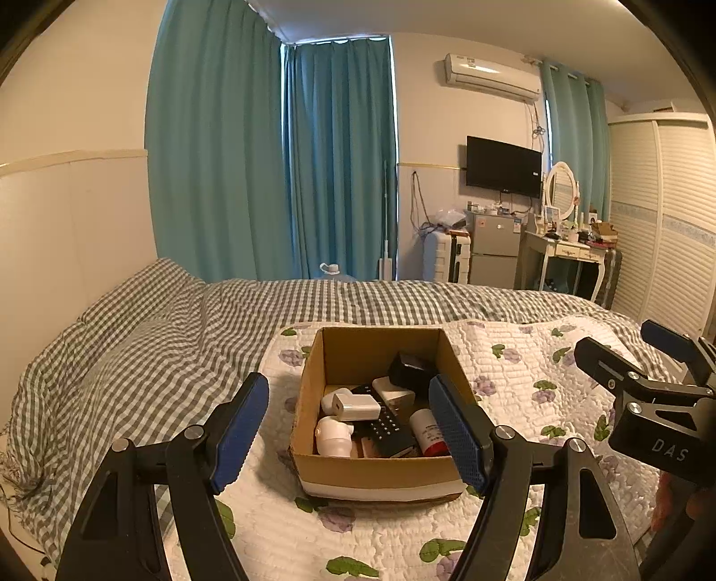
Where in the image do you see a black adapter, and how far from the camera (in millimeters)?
[409, 368], 367 millimeters

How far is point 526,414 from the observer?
1.130ft

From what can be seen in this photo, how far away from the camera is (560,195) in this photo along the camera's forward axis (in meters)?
1.73

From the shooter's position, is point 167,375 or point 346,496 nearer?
point 346,496

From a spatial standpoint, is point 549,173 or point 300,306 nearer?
point 300,306

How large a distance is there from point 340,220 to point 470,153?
123.8 cm

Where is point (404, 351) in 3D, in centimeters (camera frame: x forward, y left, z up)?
(40.0, -8.5, -6.8)

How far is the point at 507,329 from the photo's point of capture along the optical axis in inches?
20.33

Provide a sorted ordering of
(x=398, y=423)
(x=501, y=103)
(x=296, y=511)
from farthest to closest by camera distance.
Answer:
(x=501, y=103), (x=398, y=423), (x=296, y=511)

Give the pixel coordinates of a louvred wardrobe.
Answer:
(666, 224)

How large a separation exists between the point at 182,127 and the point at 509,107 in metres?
2.43

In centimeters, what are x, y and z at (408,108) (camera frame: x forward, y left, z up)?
(180.3, -50.7, 163.0)

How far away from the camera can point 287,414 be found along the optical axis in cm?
36.6

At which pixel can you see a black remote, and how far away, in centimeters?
(389, 431), 30.9 centimeters

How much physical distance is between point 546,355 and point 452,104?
2.23 meters

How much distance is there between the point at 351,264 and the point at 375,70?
5.938ft

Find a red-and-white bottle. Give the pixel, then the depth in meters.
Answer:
(427, 431), 0.302 meters

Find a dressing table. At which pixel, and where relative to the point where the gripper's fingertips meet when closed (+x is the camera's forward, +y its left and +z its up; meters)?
(566, 250), offset (1.457, -1.680, 0.460)

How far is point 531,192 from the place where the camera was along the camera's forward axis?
1818 mm

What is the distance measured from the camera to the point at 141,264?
2.276 ft

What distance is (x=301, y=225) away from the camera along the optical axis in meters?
2.30

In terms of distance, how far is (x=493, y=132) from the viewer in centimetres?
172.9

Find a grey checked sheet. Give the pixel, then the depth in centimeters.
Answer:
(147,357), 35.6 centimeters
